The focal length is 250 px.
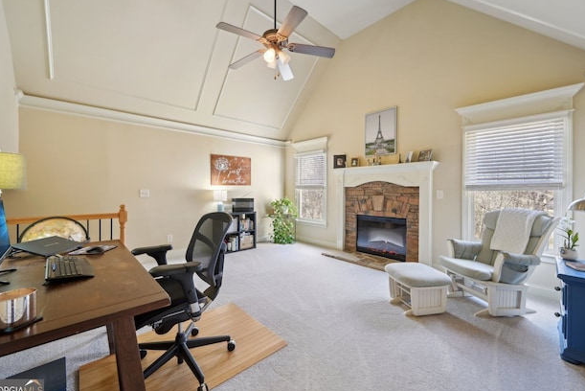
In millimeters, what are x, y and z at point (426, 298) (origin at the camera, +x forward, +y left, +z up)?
(2444, -1306, -1005)

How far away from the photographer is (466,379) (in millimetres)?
1632

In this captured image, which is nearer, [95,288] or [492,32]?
[95,288]

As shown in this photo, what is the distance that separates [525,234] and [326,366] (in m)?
2.45

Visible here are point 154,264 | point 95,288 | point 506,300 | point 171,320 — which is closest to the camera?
point 95,288

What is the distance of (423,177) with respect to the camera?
12.3ft

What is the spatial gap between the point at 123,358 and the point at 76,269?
59cm

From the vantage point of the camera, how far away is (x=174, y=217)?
14.5 feet

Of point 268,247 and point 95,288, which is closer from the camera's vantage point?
point 95,288

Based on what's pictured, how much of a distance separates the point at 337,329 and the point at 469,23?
4.07m

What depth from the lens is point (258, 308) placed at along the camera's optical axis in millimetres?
2597

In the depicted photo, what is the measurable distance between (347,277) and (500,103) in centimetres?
289

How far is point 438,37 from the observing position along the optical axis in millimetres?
3569

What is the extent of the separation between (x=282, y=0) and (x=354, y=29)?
143 cm

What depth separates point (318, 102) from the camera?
5.35m

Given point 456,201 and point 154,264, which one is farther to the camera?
point 154,264

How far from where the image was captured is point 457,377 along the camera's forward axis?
1656mm

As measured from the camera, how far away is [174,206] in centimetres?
440

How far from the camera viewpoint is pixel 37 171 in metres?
3.23

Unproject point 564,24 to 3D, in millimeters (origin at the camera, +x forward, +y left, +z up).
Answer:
(2316, -2497, 1569)

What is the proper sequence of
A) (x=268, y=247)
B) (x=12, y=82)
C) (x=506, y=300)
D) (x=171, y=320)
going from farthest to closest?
(x=268, y=247), (x=12, y=82), (x=506, y=300), (x=171, y=320)

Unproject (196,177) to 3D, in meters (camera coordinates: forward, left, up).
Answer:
(4.66, 1.81, 0.33)

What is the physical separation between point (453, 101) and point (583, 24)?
4.43 ft
